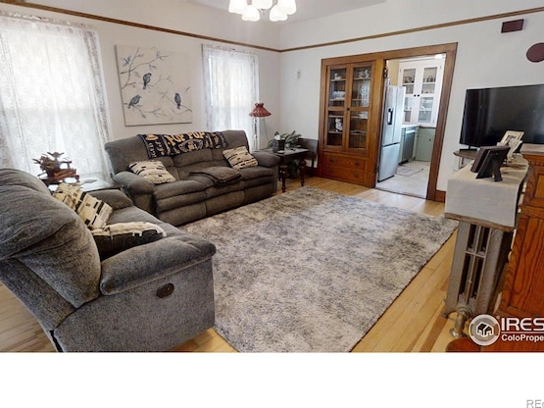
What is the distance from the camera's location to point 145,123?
3.95 meters

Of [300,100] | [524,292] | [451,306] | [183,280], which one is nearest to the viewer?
[524,292]

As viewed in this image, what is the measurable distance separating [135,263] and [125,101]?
3.01 m

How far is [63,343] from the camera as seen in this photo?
132 centimetres

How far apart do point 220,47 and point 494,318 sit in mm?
4641

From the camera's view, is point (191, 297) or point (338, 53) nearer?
point (191, 297)

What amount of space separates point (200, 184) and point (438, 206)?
3139 millimetres

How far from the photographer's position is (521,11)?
318 centimetres

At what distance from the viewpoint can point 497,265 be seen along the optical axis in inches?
67.2

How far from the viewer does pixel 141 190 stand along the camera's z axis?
3.06 meters

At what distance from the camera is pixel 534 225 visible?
3.71 feet

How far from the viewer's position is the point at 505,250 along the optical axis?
1813 mm

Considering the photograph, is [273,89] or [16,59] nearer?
[16,59]

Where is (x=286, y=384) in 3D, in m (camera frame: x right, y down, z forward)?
(0.03, 0.36, 0.60)

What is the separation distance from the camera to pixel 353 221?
3477mm

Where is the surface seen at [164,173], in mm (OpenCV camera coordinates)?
(-1245, -356, 3456)

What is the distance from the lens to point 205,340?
178 centimetres

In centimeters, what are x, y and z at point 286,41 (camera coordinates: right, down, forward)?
(27, -293, 537)

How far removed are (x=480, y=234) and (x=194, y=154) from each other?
335cm

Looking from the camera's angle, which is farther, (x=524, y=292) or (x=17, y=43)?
(x=17, y=43)

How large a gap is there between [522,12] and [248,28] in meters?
3.59

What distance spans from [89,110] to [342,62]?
3.67 metres

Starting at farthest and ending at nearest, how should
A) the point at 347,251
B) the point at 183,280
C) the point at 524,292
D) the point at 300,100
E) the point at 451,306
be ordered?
1. the point at 300,100
2. the point at 347,251
3. the point at 451,306
4. the point at 183,280
5. the point at 524,292
